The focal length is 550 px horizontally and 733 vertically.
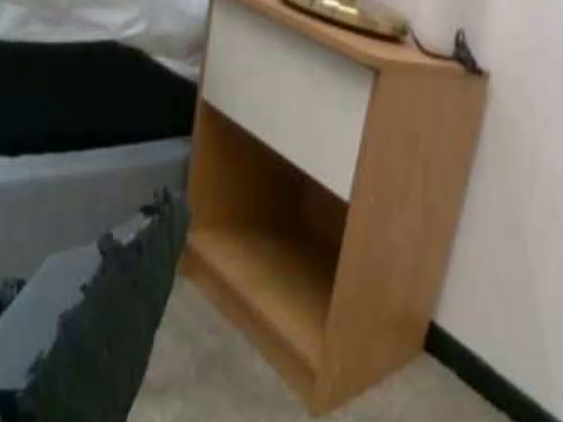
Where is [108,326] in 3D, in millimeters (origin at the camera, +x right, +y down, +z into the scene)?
(-27, 14, 93)

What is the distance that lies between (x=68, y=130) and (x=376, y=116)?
0.503m

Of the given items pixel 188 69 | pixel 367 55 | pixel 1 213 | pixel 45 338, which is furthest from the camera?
pixel 188 69

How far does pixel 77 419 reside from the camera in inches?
3.33

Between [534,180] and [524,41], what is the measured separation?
185mm

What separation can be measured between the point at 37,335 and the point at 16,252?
88.9 centimetres

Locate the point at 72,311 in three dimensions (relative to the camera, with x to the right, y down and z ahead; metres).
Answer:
(-0.030, 0.011, 0.085)

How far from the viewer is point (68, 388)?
0.272 ft

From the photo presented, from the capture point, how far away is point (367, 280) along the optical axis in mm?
862

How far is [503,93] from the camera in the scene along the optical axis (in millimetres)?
939

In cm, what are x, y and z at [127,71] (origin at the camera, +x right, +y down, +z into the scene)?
(-25.5, -17.8, 98.1)

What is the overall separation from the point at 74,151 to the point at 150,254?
0.899 metres

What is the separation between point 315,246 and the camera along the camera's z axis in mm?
1163

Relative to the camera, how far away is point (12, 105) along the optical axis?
2.868ft

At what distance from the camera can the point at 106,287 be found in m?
0.094

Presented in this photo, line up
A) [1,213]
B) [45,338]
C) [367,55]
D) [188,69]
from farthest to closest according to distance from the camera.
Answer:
[188,69] > [1,213] > [367,55] > [45,338]

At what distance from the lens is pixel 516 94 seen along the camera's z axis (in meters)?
0.921

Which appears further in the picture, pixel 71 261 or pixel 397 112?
pixel 397 112

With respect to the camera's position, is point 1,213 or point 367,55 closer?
point 367,55

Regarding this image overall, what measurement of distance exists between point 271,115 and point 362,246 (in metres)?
0.216

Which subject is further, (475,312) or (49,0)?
(475,312)

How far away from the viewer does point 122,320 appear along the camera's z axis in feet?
0.321

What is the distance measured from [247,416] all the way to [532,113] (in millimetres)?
610
